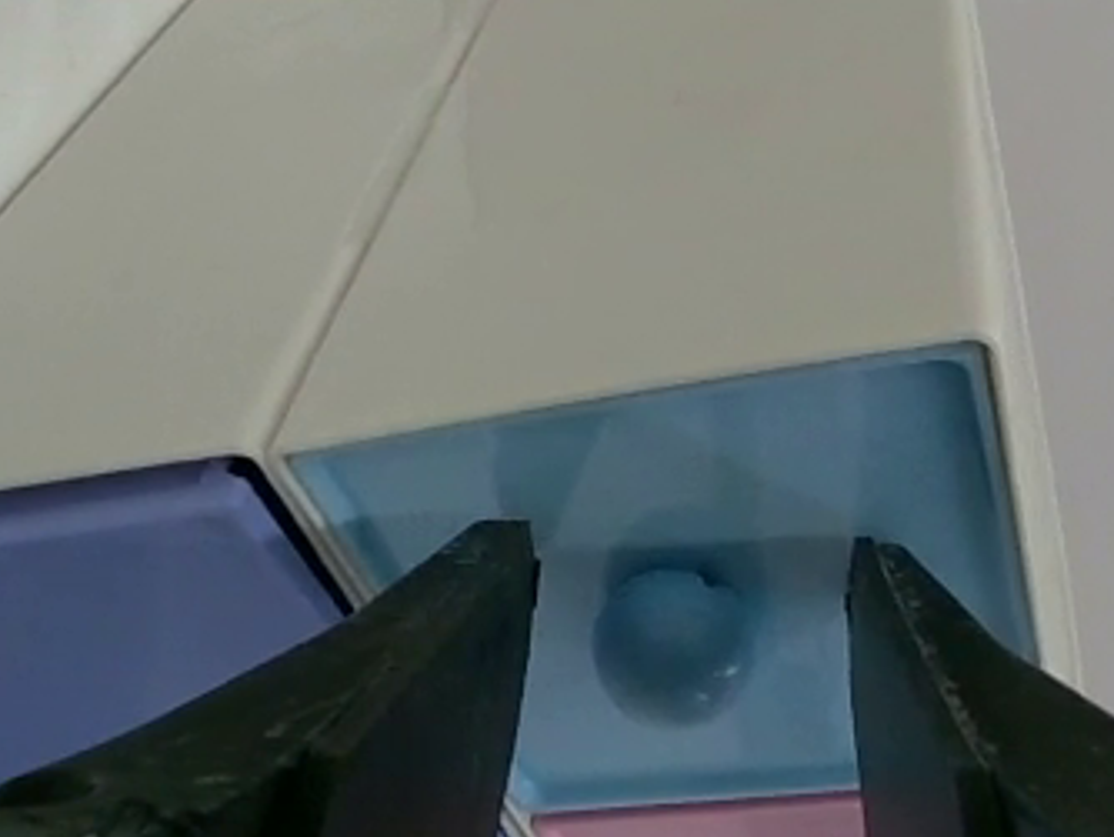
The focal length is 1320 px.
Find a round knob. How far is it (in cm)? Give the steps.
Location: (672, 635)
Edges: (672, 565), (672, 721)
Span in pixels = 721 − 565 = 156 px
True span ≈ 1.8 cm
Depth = focal length × true span / span in pixels = 1320 × 1.8 / 156 = 15.2 cm
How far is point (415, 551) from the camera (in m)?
0.149
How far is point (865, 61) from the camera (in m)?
0.172
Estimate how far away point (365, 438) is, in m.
0.137
